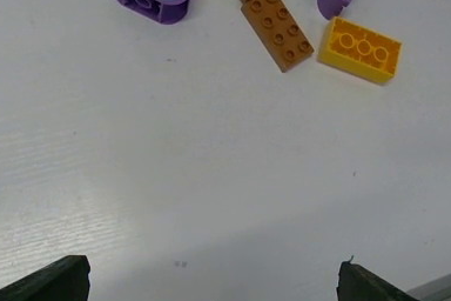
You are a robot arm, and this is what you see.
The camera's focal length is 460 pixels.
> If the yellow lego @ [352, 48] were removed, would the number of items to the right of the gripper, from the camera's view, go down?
yes
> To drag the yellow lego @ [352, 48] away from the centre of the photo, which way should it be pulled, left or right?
right
